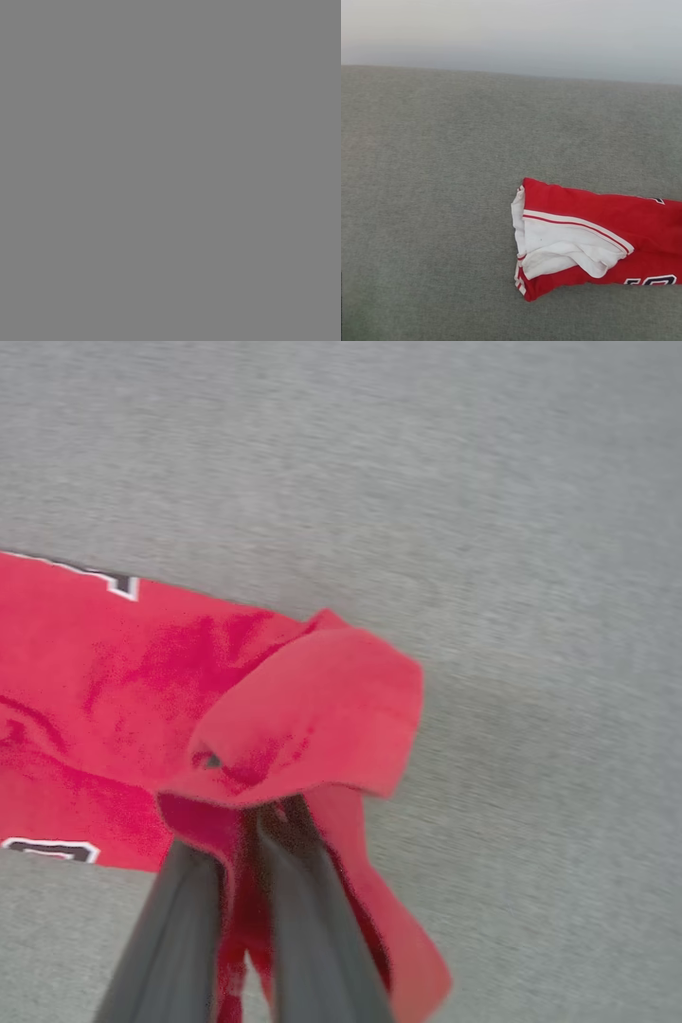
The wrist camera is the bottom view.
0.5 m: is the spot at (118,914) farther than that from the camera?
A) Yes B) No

B)

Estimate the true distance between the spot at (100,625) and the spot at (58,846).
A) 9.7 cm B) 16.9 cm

A)

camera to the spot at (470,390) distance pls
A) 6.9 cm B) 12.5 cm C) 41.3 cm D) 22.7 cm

D)

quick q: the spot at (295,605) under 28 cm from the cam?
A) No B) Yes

B)

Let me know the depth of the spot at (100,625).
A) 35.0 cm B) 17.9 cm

B)

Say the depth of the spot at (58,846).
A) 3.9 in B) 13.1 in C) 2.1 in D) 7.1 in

D)

